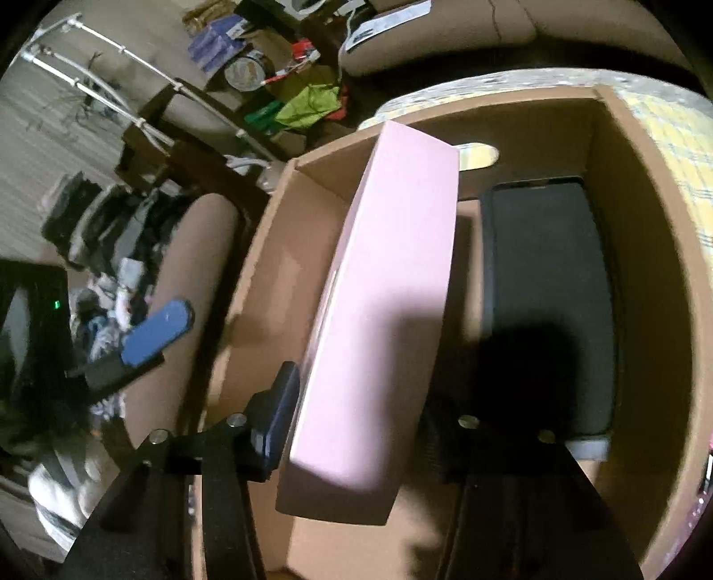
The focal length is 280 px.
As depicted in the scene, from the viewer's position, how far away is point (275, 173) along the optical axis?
35.05 inches

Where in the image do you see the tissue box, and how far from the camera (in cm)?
(383,312), 9.6 cm

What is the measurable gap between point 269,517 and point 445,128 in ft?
1.004

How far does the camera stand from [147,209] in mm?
573

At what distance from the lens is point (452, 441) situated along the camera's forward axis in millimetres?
69

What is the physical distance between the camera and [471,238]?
7.02 inches

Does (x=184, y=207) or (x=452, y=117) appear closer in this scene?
(x=452, y=117)

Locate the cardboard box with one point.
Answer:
[659,267]

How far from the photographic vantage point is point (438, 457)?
0.217ft

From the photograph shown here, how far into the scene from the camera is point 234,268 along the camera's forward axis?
658 millimetres

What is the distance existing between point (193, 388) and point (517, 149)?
0.712m

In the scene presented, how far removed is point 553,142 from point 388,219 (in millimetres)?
117

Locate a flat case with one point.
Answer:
(548, 285)

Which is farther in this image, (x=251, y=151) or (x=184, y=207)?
(x=251, y=151)

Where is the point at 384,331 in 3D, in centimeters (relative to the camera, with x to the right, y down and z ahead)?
(1.2, 1.2, 9.5)

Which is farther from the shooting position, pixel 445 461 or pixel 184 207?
pixel 184 207

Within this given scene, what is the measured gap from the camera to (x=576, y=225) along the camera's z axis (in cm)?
12.1

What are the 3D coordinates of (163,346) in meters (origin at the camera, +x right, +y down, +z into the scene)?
(-0.101, 0.027, 0.122)

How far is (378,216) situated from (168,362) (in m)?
0.620

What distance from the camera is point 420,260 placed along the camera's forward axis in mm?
103
